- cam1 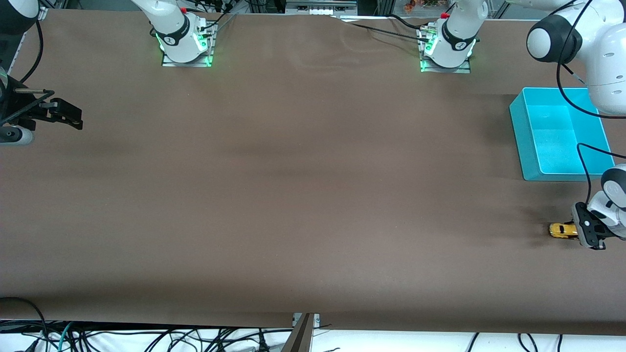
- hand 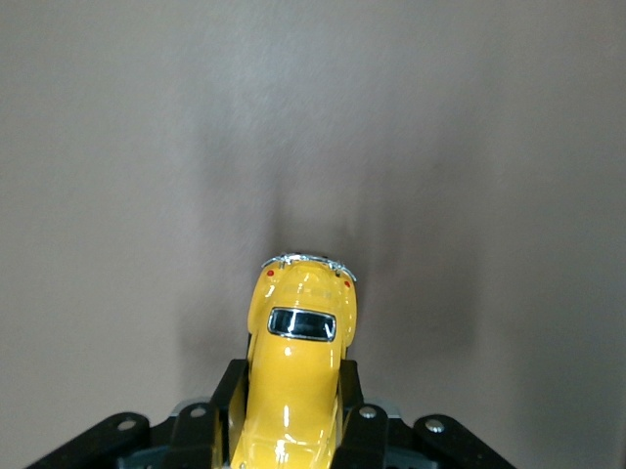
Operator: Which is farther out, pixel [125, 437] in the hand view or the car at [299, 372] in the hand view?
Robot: car at [299, 372] in the hand view
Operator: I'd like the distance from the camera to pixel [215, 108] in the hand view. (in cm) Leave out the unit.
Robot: 16.3
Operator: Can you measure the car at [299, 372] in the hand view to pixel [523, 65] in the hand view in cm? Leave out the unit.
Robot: 16.0
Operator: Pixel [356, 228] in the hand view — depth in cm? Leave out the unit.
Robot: 17.1
